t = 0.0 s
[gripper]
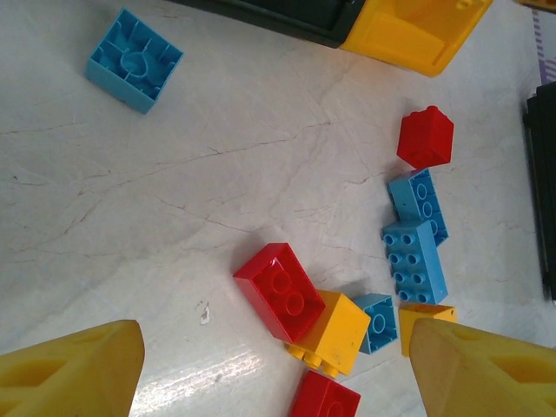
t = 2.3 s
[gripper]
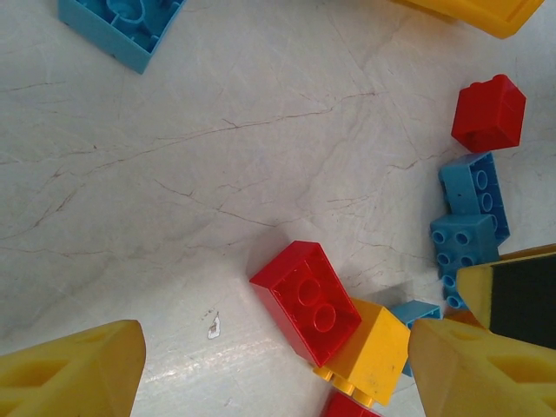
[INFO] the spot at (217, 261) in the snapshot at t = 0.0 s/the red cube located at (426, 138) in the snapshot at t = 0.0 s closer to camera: the spot at (217, 261) in the snapshot at t = 0.0 s
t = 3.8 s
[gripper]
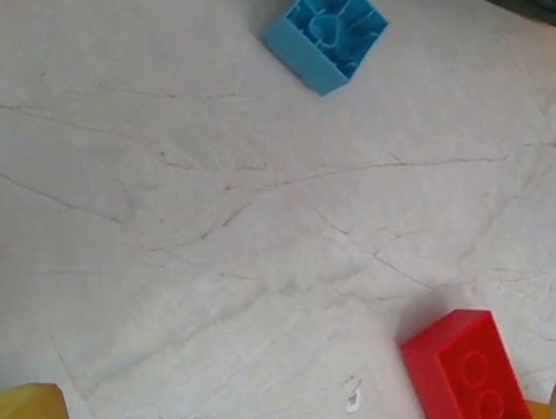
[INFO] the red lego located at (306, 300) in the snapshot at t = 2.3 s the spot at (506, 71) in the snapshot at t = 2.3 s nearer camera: the red lego located at (306, 300) in the snapshot at t = 2.3 s
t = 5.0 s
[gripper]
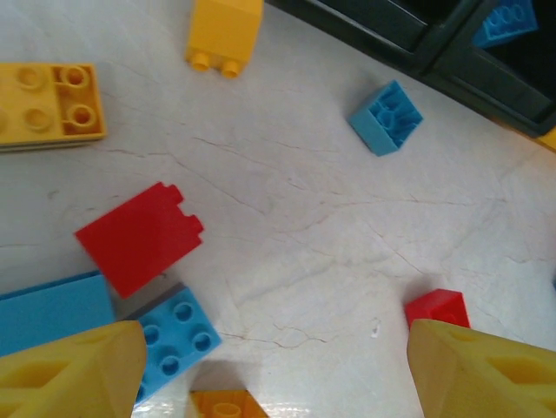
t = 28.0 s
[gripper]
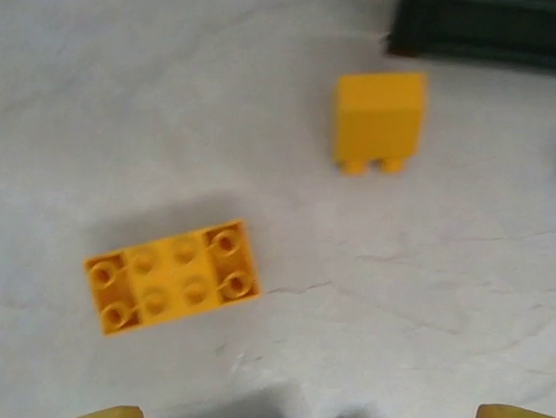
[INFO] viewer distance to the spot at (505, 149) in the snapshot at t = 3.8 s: 10.8in
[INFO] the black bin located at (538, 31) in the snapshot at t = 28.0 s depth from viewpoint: 6.7in
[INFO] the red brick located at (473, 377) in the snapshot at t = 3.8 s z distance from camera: 8.9in
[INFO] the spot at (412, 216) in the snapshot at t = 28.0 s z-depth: 8.2in
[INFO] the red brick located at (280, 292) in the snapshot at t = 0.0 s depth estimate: 7.5in
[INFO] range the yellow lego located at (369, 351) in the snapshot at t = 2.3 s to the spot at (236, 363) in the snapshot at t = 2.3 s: 2.5in
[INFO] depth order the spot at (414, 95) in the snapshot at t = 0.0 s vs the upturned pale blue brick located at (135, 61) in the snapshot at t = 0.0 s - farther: the spot at (414, 95) in the snapshot at t = 0.0 s
